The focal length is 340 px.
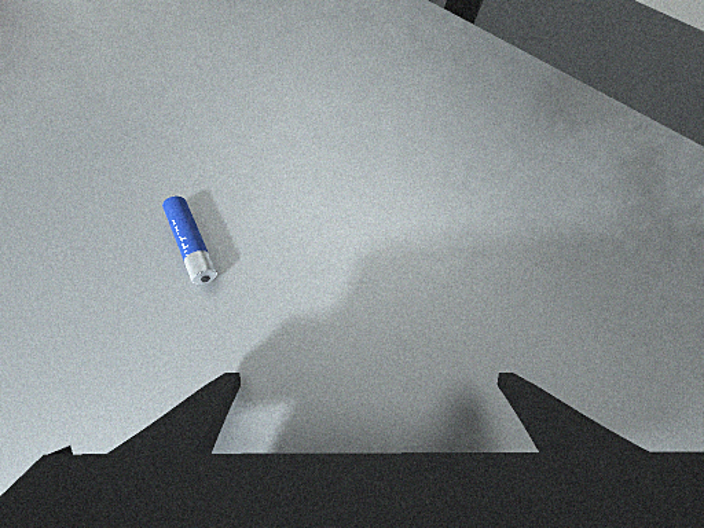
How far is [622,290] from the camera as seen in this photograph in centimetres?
17.8

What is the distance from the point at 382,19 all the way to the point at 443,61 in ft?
0.231

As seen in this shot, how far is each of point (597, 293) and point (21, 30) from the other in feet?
1.247

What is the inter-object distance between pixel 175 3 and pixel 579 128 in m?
0.321

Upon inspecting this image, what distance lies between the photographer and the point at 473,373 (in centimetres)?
14.4

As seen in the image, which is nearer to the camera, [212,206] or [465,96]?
[212,206]

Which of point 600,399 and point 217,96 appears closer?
point 600,399

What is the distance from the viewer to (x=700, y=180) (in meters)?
0.238

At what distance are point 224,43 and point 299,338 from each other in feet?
0.738

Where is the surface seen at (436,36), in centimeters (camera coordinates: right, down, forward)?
(7.3, -19.7, 29.0)

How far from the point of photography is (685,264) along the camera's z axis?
0.638ft

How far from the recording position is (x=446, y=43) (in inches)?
11.29

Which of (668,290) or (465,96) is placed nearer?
(668,290)

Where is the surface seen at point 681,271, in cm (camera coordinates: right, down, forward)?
(18.8, 0.4, 19.1)

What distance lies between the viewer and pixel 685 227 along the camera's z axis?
0.691ft

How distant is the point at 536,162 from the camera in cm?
22.2

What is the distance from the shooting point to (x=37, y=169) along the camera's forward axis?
0.539 ft
